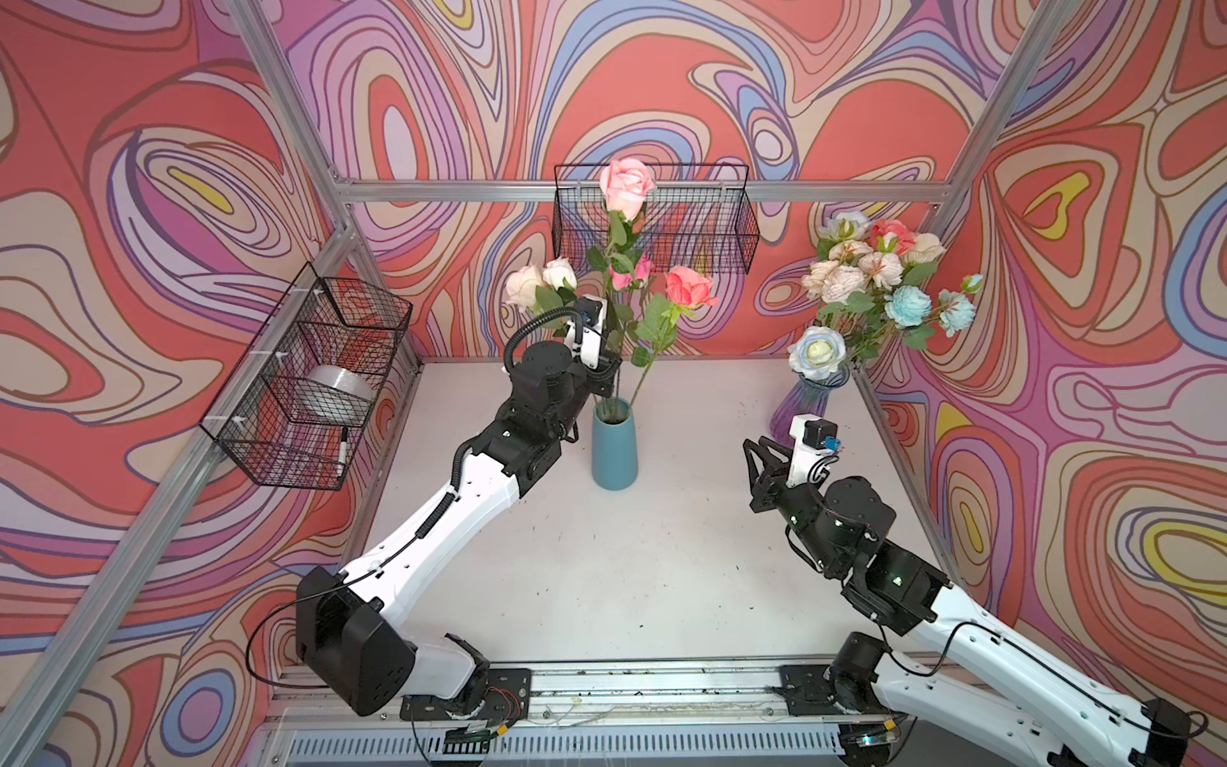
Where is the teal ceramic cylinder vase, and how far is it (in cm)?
(615, 466), 99.1 cm
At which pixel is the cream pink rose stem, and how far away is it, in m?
(919, 257), 0.832 m
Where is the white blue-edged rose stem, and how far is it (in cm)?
(819, 351), 72.0 cm
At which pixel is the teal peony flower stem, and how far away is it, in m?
(909, 307), 0.796 m
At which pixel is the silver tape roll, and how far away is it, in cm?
(349, 395), 71.6 cm
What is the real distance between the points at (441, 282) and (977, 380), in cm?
113.4
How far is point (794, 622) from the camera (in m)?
0.83
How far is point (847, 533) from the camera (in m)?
0.50
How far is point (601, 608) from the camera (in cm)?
84.9
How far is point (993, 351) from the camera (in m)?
0.84
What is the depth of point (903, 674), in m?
0.62
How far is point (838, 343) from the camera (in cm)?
70.6
